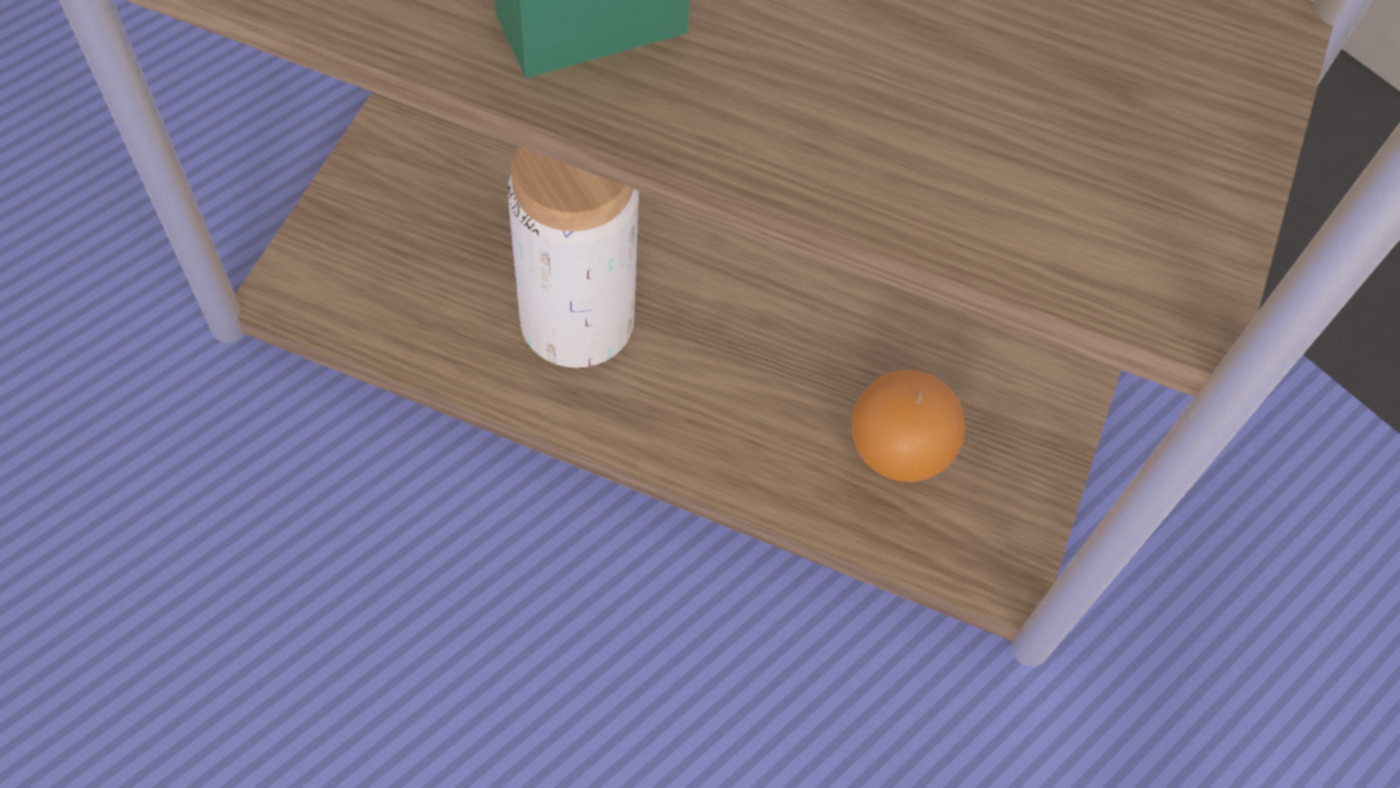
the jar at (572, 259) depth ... 730 mm
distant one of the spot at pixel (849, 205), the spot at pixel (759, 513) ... The spot at pixel (759, 513)
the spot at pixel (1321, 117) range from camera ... 2192 mm
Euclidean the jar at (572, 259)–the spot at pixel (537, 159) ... 52 mm
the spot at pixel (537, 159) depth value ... 717 mm
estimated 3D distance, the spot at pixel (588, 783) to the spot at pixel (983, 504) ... 261 mm
